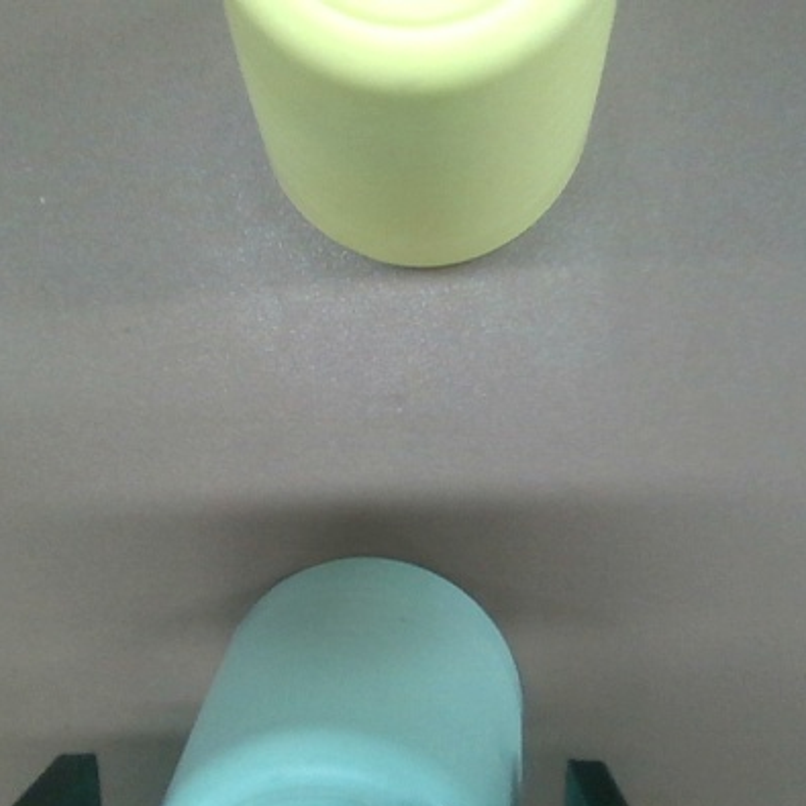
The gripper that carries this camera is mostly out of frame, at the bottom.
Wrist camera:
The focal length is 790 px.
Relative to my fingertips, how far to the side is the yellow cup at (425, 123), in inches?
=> 0.6 right
